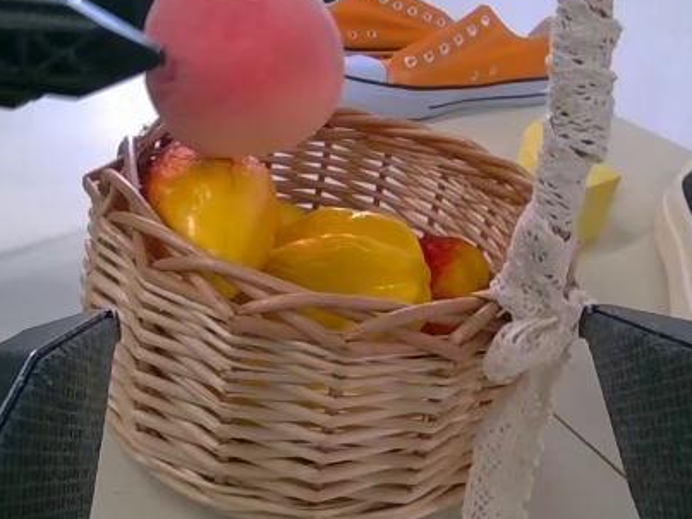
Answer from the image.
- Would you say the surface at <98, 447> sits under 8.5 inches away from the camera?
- Yep.
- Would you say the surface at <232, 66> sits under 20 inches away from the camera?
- Yep.
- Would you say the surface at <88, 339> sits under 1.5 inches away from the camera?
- Nope.
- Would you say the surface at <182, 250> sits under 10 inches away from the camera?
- Yep.
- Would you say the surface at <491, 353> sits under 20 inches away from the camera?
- Yep.
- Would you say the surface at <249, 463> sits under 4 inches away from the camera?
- Nope.
